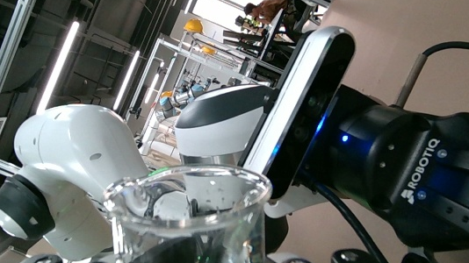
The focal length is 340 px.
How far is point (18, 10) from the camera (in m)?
1.328
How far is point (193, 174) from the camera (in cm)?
13.5
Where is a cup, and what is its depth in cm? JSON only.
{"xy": [188, 222], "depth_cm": 9.1}
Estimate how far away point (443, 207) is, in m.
0.165
